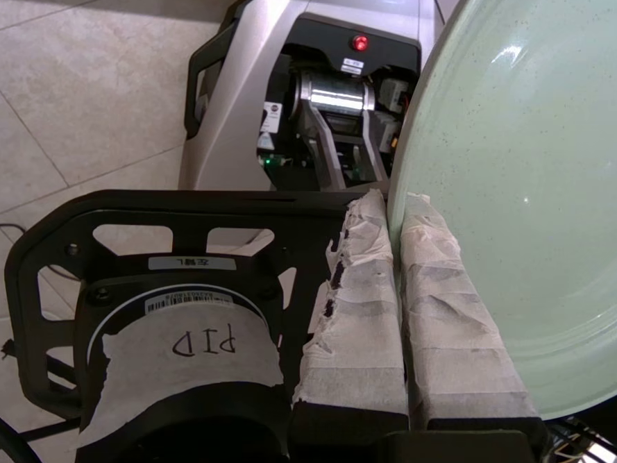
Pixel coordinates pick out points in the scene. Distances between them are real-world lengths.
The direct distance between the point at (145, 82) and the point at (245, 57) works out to 12.8 inches.
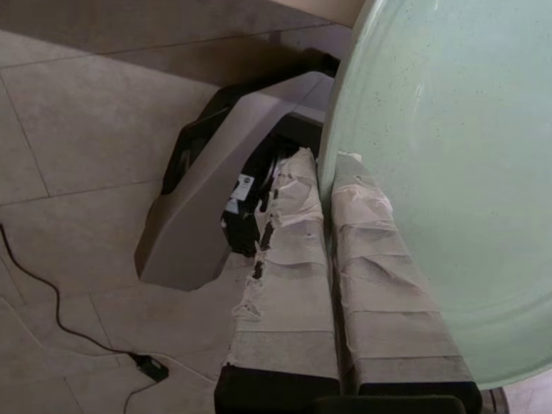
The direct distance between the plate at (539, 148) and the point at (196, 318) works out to 55.2 inches.
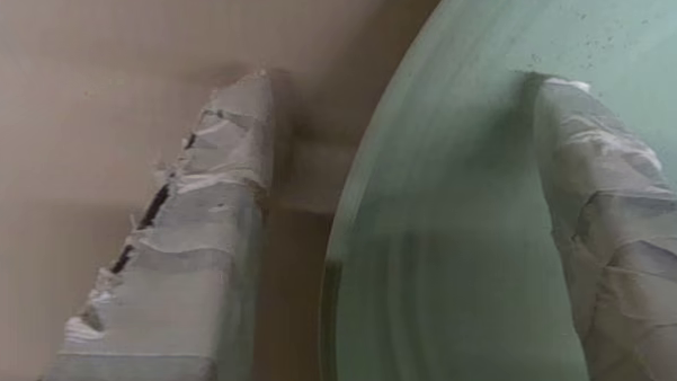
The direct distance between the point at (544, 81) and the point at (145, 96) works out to 3.1 inches.
